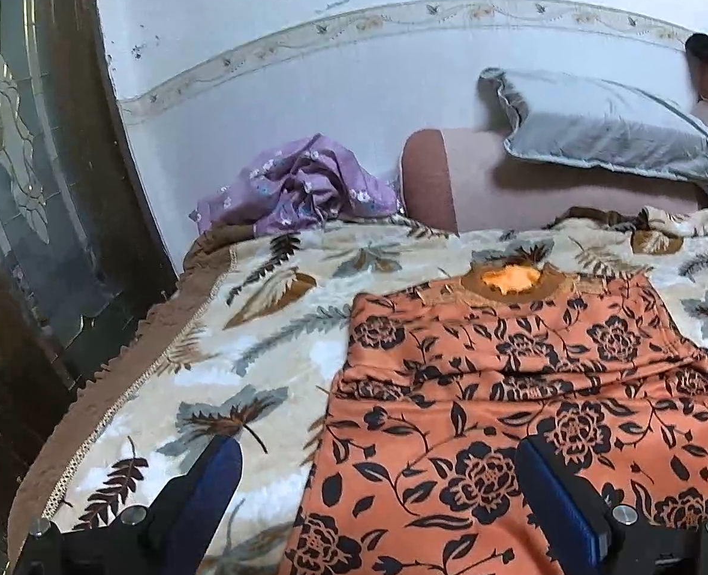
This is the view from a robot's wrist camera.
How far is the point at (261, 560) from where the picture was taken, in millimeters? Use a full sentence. The estimated depth of the point at (261, 560) from the camera is 220 millimeters.
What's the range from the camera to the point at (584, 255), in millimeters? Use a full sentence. The point at (584, 255) appears at a camera distance of 557 millimeters.
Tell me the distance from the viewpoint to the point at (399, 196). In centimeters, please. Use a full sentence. The point at (399, 196) appears at a camera distance of 78.5 centimeters.
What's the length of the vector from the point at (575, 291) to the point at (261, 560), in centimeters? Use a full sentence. The Euclidean distance from the point at (575, 291) to the point at (261, 560) measures 49.1 centimeters.
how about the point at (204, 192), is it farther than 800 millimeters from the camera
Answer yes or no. Yes
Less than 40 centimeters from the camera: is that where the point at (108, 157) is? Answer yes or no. No
